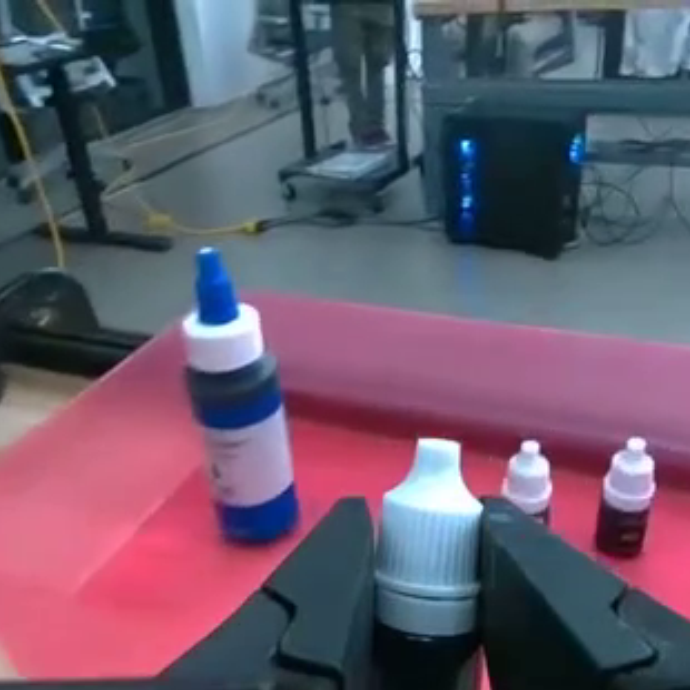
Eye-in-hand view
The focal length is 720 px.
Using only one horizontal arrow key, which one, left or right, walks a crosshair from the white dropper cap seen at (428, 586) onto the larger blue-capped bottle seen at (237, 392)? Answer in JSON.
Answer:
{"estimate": "left"}
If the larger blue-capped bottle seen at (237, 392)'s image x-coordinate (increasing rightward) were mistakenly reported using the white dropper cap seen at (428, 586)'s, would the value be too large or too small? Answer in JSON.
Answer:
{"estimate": "too large"}
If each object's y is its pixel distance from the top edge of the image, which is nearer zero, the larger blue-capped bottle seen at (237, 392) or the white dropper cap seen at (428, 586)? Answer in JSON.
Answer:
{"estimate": "the larger blue-capped bottle"}
